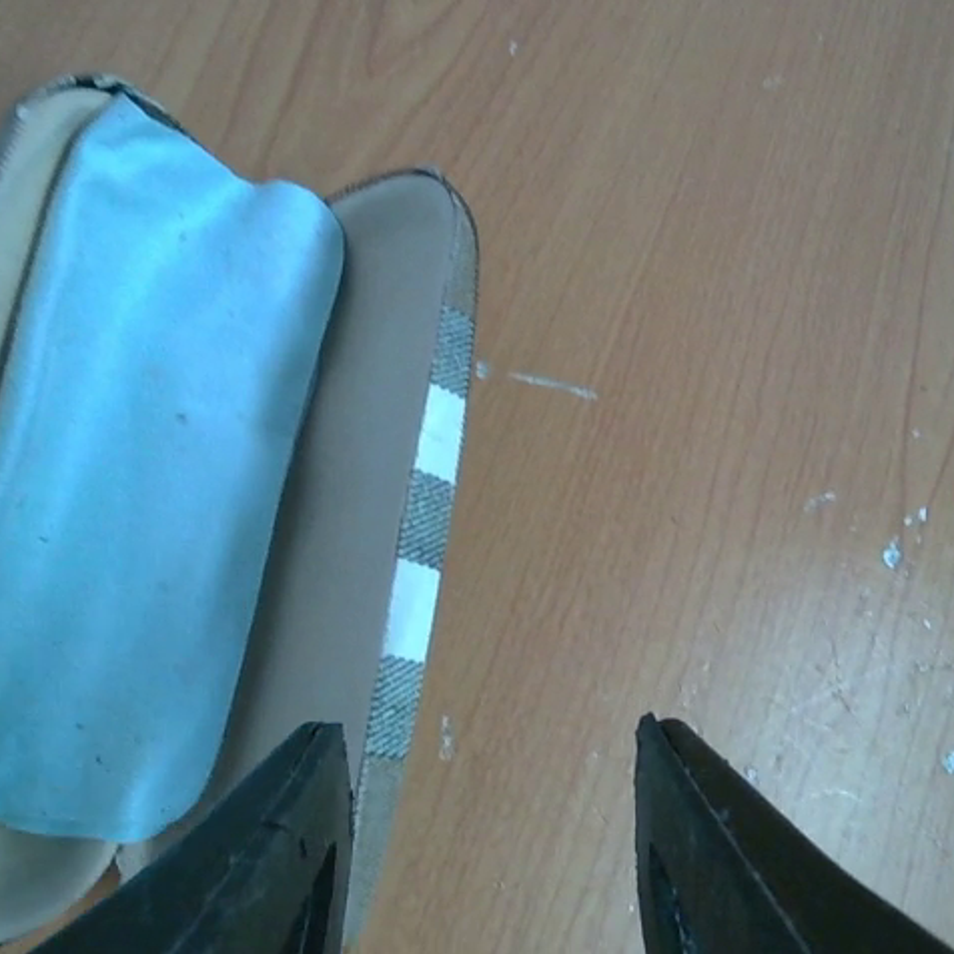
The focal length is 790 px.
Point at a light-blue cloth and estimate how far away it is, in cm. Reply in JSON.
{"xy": [53, 692], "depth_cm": 14.5}
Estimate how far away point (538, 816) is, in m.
0.18
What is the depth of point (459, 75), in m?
0.22
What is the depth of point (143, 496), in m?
0.16
